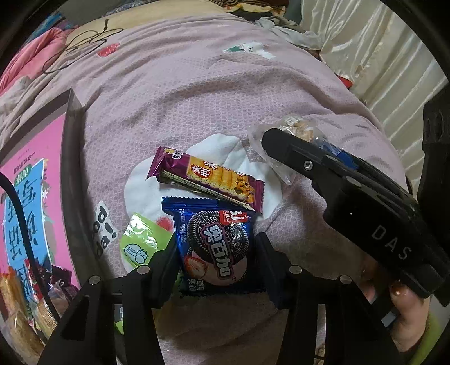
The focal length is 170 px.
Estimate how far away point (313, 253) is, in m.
0.123
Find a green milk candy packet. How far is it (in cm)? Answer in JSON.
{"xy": [139, 244], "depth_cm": 11.3}
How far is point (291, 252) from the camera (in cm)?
12.3
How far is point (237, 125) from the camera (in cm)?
15.0
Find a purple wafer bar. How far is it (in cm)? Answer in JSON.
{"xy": [208, 178], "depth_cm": 11.8}
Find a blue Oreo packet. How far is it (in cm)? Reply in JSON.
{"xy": [215, 250], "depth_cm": 10.2}
